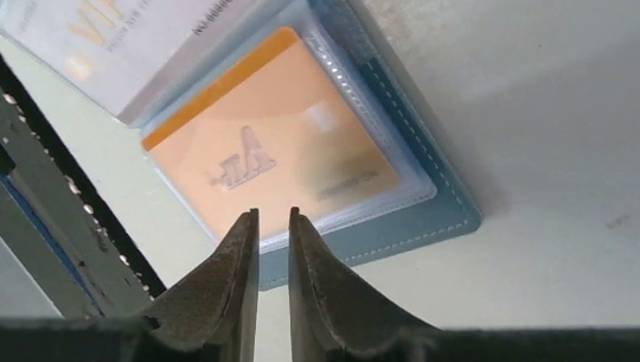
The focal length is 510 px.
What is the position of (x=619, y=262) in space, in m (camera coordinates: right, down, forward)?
(0.079, 0.022, 0.143)

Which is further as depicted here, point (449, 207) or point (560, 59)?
point (449, 207)

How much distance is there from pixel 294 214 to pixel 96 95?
89 millimetres

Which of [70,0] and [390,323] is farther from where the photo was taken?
[70,0]

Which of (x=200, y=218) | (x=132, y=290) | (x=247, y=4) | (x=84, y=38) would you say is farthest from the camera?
(x=132, y=290)

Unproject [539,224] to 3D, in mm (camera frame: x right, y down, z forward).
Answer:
(61, 12, 147)

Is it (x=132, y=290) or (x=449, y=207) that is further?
(x=132, y=290)

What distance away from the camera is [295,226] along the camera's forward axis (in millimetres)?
130

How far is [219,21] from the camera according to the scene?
0.141 meters

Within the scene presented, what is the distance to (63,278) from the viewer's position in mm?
314

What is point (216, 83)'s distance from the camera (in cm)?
15.3

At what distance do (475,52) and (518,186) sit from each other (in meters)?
0.039

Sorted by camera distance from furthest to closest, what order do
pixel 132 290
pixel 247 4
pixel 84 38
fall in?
pixel 132 290, pixel 84 38, pixel 247 4

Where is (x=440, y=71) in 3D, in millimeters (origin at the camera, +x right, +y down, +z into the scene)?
(31, -29, 136)

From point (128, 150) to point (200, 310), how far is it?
0.158 meters

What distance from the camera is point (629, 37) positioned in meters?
0.113

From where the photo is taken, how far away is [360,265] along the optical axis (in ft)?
0.618

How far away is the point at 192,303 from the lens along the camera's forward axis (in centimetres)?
8.1

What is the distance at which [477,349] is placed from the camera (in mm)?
34

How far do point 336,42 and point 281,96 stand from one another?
0.023 metres

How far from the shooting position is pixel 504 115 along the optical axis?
0.442 ft

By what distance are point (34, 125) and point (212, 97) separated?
0.140m
